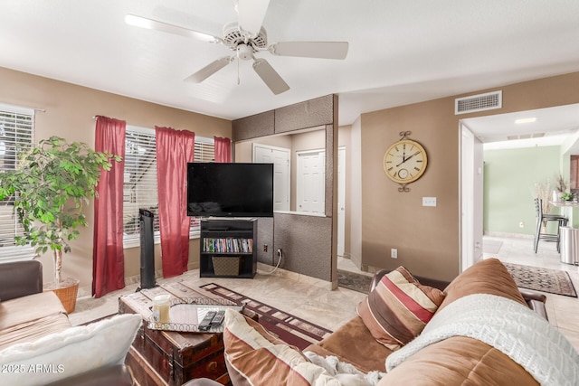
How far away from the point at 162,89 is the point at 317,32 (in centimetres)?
222

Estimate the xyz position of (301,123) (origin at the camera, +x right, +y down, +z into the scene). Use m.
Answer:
(0.17, -0.98, 3.83)

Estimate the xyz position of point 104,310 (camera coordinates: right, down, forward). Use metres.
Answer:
(-2.01, 1.28, 2.95)

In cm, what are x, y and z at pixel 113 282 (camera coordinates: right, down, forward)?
(-222, 113, 342)

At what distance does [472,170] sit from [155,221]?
4.98 meters

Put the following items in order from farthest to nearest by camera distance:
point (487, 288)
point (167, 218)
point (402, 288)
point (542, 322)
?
point (167, 218)
point (402, 288)
point (487, 288)
point (542, 322)

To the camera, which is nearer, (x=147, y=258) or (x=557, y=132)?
(x=147, y=258)

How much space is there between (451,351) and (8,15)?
10.4 ft

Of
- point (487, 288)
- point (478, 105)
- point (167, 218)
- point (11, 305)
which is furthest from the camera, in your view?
point (167, 218)

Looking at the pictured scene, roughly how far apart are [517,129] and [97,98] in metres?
5.72

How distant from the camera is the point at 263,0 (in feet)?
4.20

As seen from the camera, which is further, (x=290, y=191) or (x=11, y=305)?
(x=290, y=191)

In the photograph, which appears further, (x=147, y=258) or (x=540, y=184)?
(x=540, y=184)

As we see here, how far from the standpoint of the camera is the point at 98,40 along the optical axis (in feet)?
7.31

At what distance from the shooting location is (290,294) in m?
3.42

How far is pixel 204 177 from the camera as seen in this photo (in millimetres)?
3840

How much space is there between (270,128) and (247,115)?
61 centimetres

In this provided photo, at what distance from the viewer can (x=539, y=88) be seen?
2914mm

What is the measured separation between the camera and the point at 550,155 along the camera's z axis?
6691 millimetres

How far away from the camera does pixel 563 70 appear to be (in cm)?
273

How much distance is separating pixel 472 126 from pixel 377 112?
1.29m

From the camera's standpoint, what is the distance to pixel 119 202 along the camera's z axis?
348 centimetres

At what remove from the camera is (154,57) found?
2516 millimetres
